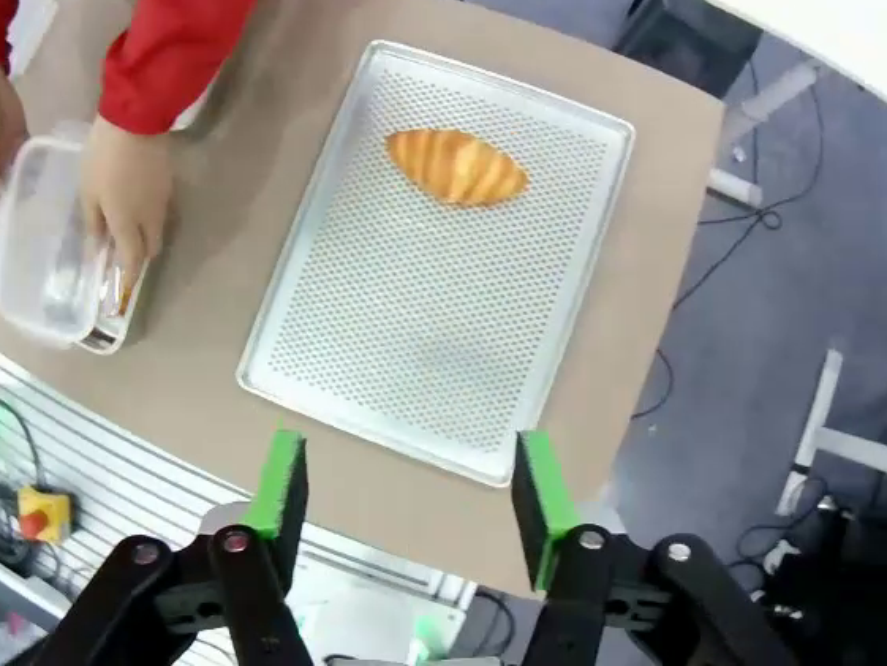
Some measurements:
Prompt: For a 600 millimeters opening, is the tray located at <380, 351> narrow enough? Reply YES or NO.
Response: YES

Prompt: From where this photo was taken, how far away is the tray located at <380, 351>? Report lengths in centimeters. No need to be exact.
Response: Approximately 59 centimeters

